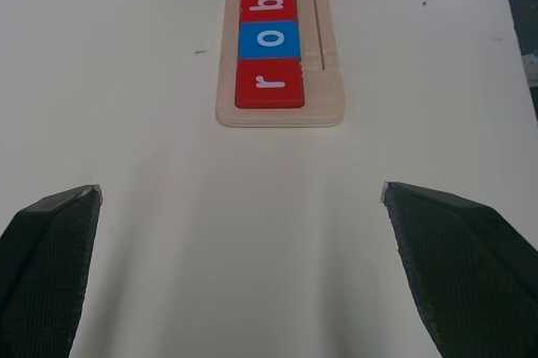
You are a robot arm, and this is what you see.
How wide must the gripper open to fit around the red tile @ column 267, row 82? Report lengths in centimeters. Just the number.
3.0
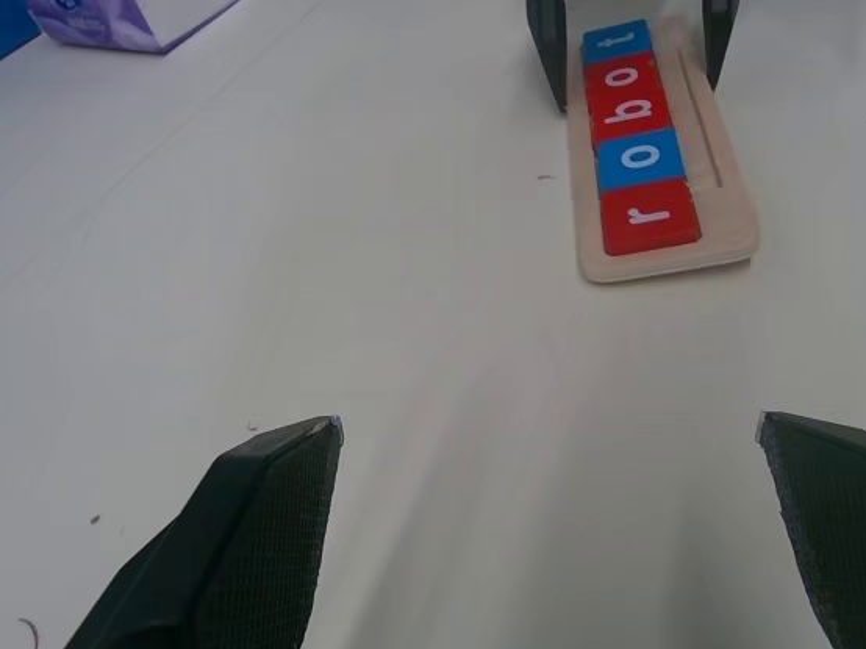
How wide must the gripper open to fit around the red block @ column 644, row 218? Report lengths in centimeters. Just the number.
3.2
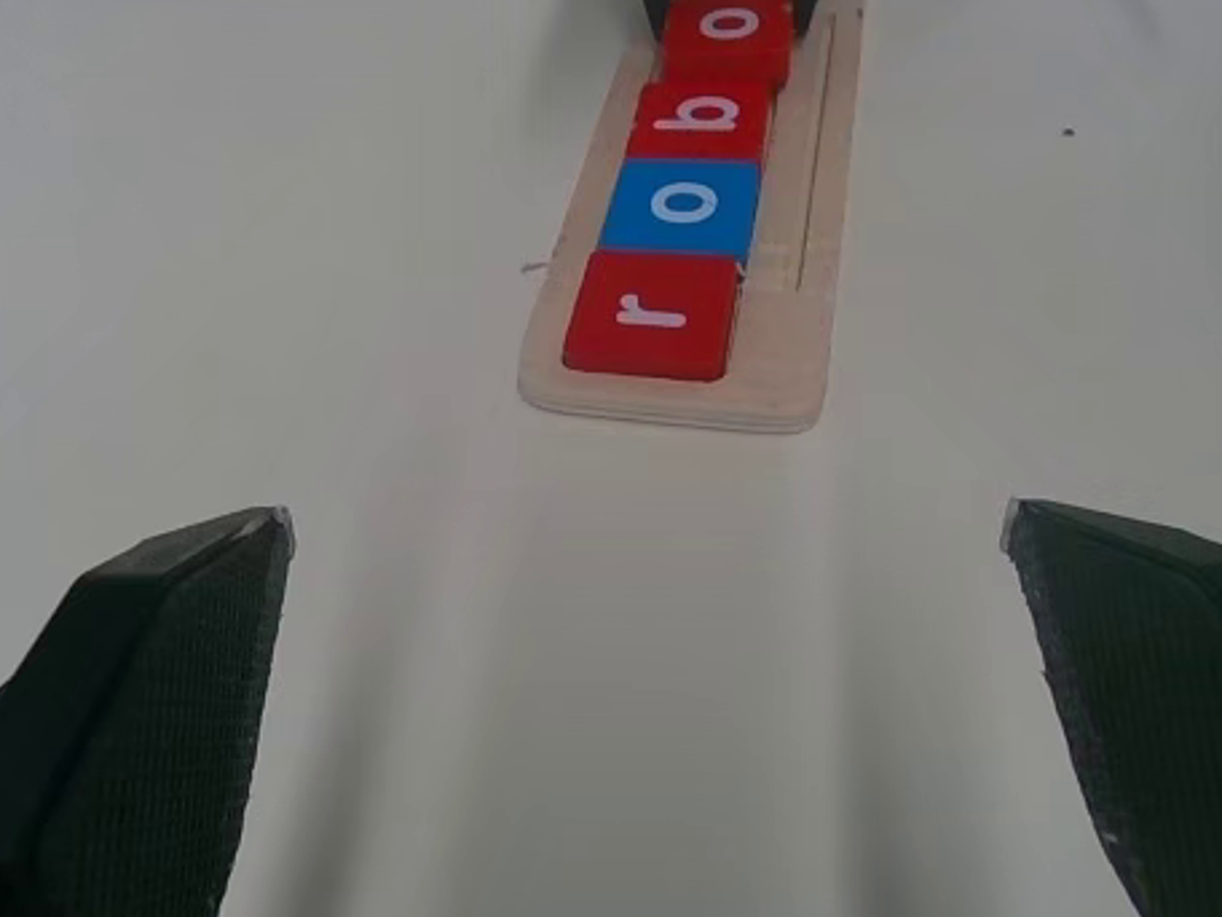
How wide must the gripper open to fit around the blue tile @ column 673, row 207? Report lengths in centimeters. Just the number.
3.0
